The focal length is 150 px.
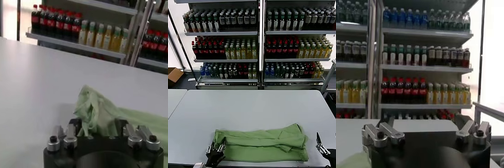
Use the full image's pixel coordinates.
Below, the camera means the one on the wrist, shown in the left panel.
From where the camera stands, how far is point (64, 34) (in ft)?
4.289

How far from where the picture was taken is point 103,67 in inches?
21.18

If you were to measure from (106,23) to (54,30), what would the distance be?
21.59 inches

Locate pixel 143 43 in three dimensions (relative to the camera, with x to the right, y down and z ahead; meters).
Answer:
(0.498, -0.341, 1.243)

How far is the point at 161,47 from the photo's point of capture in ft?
4.085

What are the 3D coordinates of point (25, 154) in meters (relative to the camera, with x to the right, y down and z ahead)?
(-0.068, 0.081, 0.174)

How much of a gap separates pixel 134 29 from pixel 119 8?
8.01 inches

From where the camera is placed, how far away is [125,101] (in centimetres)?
32.4

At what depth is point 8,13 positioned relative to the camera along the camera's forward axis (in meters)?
1.916

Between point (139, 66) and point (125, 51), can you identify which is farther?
point (139, 66)

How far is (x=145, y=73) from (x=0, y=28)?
203.5cm

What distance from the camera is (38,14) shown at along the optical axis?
1270 millimetres

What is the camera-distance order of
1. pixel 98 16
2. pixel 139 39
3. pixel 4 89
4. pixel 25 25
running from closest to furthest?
1. pixel 4 89
2. pixel 139 39
3. pixel 98 16
4. pixel 25 25

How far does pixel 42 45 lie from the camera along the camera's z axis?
1617 millimetres

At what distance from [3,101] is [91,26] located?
114.5cm

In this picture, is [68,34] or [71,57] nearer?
[71,57]

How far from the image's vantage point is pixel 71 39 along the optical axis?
51.62 inches

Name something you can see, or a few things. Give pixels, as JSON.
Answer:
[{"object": "cloth", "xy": [91, 109]}]
